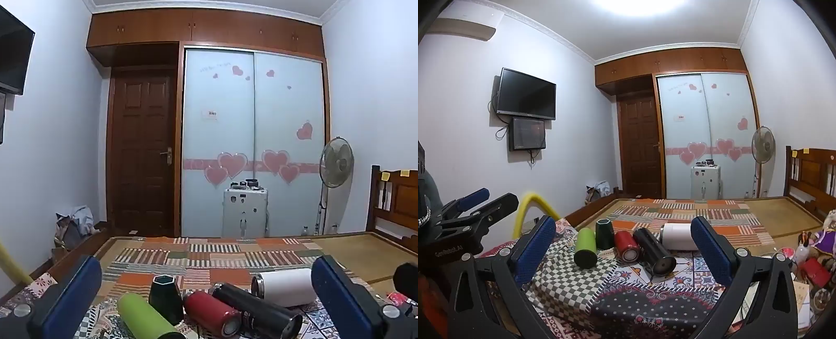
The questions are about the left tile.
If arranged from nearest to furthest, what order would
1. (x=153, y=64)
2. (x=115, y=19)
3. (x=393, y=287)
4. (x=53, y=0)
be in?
(x=393, y=287) < (x=53, y=0) < (x=115, y=19) < (x=153, y=64)

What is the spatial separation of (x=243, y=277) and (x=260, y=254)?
31.4 cm

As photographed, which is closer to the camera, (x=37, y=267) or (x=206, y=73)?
(x=37, y=267)

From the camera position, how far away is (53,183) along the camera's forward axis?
5.881ft

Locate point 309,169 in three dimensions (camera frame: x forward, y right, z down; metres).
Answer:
(2.411, 1.010, -0.007)

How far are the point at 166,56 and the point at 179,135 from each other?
101.1cm

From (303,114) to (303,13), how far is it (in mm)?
1189

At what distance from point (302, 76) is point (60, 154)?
7.977 feet

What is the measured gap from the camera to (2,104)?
1.00m

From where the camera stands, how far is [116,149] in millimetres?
2895

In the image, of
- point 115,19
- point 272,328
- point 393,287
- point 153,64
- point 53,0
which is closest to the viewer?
point 272,328

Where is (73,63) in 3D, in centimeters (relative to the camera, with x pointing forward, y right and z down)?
(199.7, -127.0, -102.7)

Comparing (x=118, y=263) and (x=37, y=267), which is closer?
(x=118, y=263)

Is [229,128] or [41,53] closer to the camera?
[41,53]

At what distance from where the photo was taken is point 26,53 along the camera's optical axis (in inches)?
44.40

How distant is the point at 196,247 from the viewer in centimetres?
141.0

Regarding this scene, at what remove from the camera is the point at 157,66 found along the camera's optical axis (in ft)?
9.42

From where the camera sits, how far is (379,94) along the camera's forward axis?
155.7 centimetres

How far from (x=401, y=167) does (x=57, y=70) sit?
270.0cm

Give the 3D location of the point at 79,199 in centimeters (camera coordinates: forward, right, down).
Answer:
(233.2, -132.4, 28.9)

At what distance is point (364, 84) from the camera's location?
173.9 cm

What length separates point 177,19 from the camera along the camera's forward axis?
2.25 meters

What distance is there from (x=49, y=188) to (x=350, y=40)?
2896 millimetres
